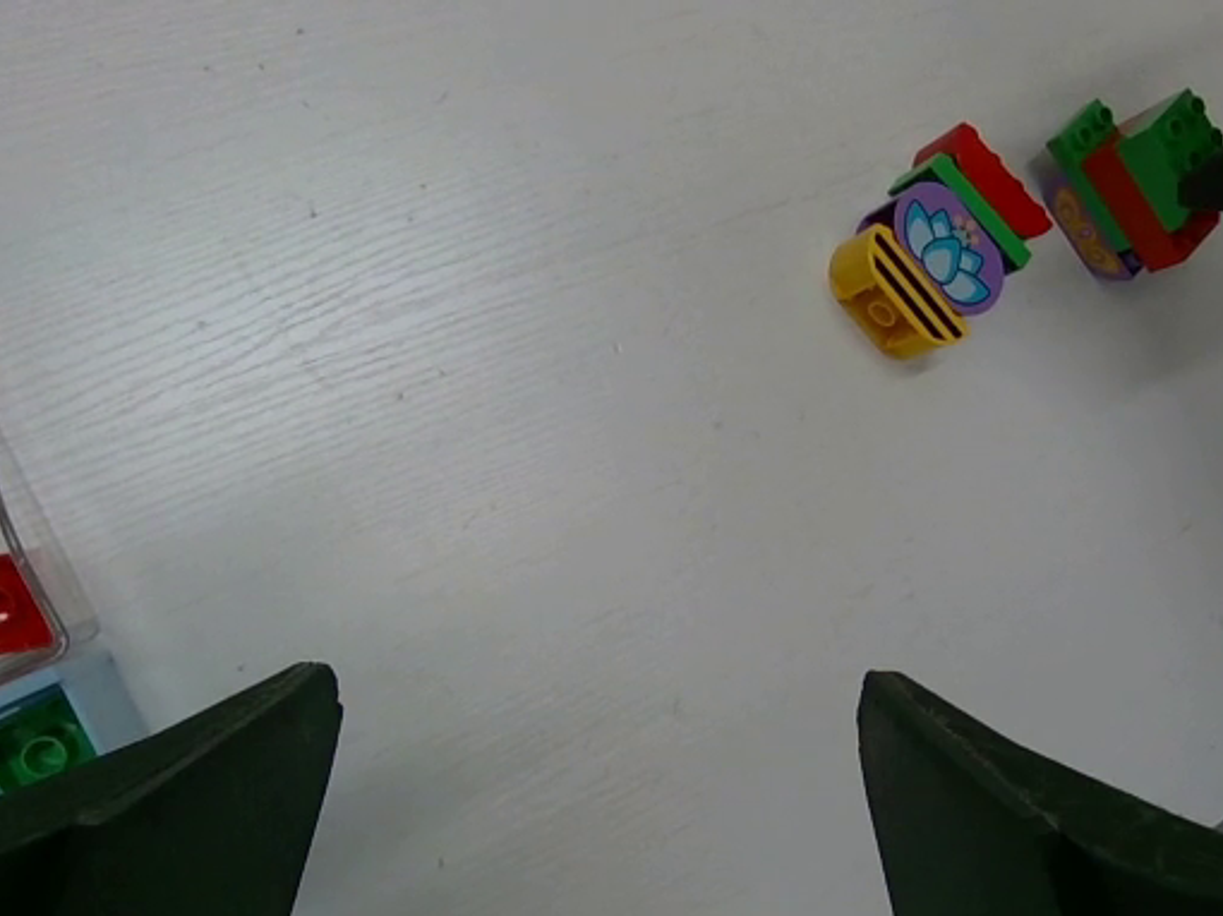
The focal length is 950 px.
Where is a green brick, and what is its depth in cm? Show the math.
Location: (1169, 137)
Edge pixels: (1139, 183), (1221, 134)
Apparent size = √((1221 − 1139)² + (183 − 134)²) = 96 px
Real size ≈ 3.9 cm
Depth = focal length × real size ÷ apparent size = 950 × 3.9 ÷ 96 = 38.6 cm
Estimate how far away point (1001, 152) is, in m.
0.452
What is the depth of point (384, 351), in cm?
35.9
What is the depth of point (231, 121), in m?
0.339
